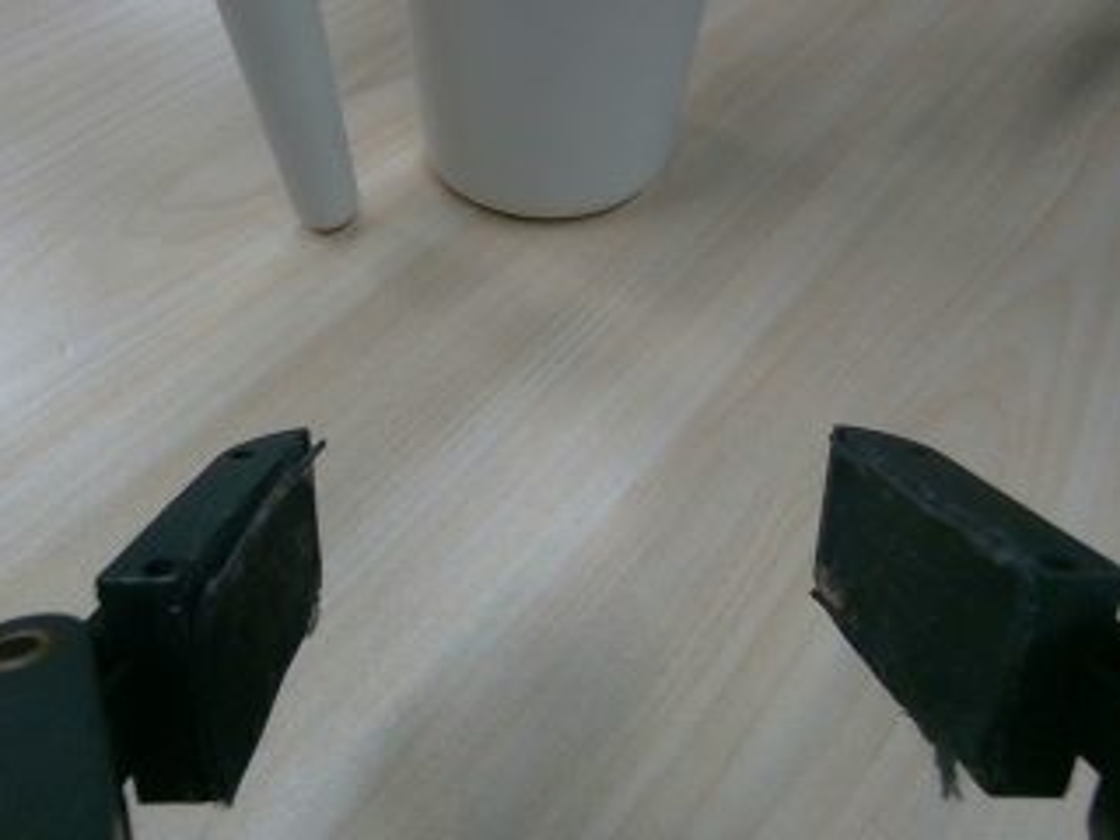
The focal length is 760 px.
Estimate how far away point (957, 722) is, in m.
0.073
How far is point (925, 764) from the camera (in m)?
0.125
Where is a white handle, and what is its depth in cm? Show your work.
Position in the image: (295, 124)
Edge pixels: (264, 121), (336, 94)
Size in the image = √((336 - 264)² + (121 - 94)²) = 77 px
Real size ≈ 1.7 cm
Distance = focal length × real size / size in the image = 760 × 1.7 / 77 = 16.8 cm
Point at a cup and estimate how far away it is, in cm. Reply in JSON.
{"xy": [558, 106], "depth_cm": 17.4}
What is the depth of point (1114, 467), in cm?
15.7
